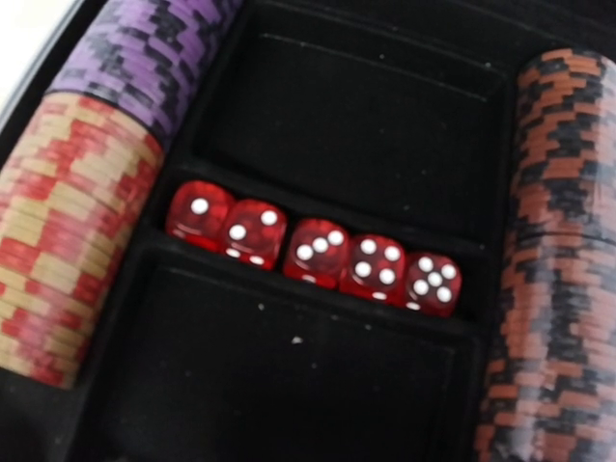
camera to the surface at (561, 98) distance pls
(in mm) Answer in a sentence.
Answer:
Along the camera's viewing axis, the surface at (561, 98) is 139 mm out.
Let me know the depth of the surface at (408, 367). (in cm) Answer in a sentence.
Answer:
The surface at (408, 367) has a depth from the camera of 13.7 cm.
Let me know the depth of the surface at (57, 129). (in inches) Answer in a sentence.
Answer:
In this image, the depth of the surface at (57, 129) is roughly 4.4 in.
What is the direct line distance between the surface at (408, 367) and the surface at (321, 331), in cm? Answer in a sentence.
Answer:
A straight line from the surface at (408, 367) to the surface at (321, 331) would be 2.7 cm long.
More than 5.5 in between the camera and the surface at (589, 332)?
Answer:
No.
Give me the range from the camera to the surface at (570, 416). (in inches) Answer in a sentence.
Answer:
In camera coordinates, the surface at (570, 416) has a depth of 4.1 in.
